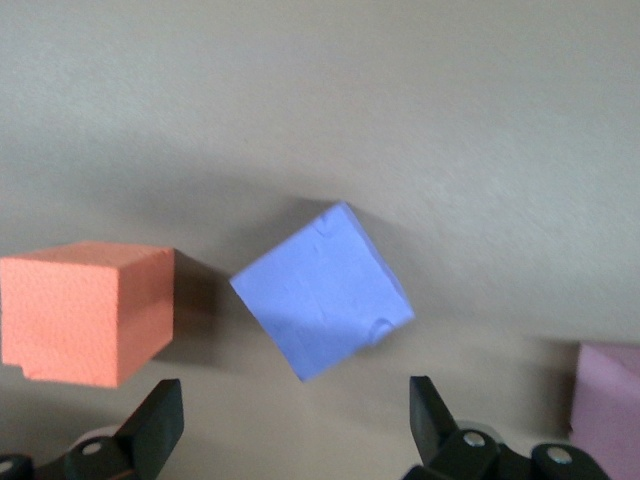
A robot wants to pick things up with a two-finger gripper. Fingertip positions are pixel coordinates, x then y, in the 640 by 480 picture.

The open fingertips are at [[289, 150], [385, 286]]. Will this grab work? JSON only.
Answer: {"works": false, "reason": "finger_hits_object"}

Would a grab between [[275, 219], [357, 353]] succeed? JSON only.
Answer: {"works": true}

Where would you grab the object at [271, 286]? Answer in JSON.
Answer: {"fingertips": [[279, 214], [370, 347]]}

